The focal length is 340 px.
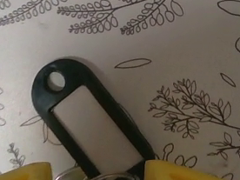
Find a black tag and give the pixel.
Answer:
(92, 121)

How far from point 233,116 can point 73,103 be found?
49 millimetres

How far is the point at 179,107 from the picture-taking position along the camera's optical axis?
0.11m

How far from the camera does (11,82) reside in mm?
109

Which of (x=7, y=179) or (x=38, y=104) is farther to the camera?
(x=38, y=104)

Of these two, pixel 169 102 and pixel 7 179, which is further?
pixel 169 102

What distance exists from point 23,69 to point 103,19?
0.03 metres

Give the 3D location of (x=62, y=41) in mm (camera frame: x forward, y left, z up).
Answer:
(104, 18, 15)

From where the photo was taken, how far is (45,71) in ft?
0.35

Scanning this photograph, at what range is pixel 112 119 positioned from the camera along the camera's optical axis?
0.11 m

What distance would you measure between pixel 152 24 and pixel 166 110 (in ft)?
0.09

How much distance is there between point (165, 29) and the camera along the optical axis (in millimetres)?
101

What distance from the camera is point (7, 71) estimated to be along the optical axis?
10.8 cm

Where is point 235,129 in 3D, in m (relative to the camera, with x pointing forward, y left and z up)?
(0.108, -0.035, -0.012)

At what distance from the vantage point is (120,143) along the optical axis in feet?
0.36

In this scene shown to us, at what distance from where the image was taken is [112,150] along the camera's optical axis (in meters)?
0.11

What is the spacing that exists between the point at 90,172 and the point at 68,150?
0.40 inches
